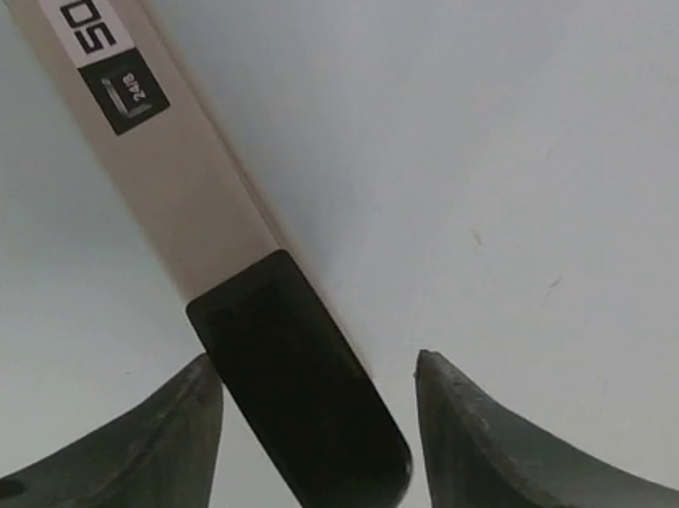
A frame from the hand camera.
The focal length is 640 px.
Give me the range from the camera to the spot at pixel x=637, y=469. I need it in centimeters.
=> About 4 centimeters.
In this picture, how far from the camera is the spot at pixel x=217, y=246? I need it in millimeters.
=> About 131 millimeters.
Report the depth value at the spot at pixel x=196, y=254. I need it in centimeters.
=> About 13 centimeters.
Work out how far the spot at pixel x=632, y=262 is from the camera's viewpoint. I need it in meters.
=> About 0.21 meters.
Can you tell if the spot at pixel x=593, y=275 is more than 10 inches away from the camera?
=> Nope.
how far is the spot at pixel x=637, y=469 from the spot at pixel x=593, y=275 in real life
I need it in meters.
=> About 0.17 meters.
